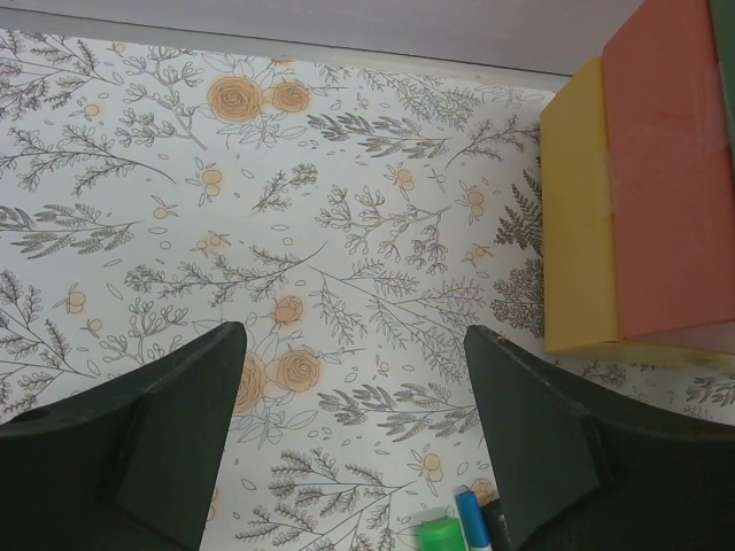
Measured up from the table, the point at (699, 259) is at five inches.
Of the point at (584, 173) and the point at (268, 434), the point at (584, 173) is higher.
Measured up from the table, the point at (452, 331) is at zero inches.
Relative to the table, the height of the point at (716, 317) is five inches.
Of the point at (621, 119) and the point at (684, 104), the point at (684, 104) is higher.
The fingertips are six inches off the table.
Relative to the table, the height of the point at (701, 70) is six inches.
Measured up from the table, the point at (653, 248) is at four inches.
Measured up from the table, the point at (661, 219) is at five inches.
